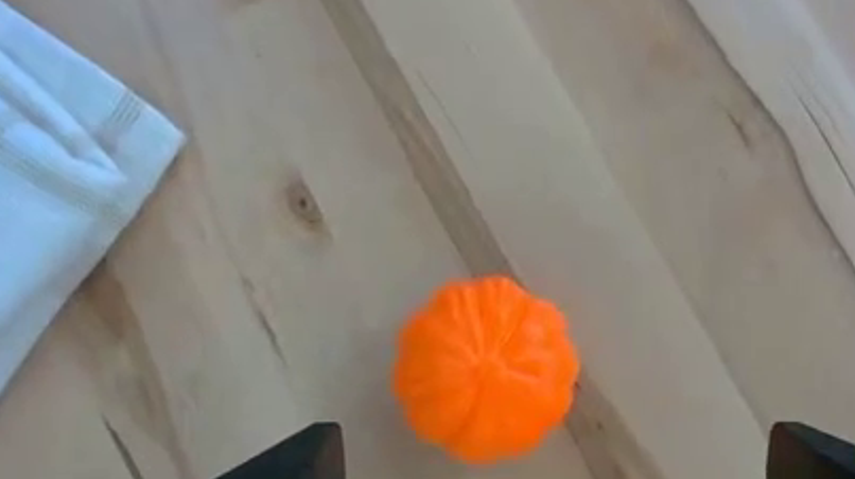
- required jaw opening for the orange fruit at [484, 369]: 51 millimeters
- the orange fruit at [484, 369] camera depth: 179 millimeters
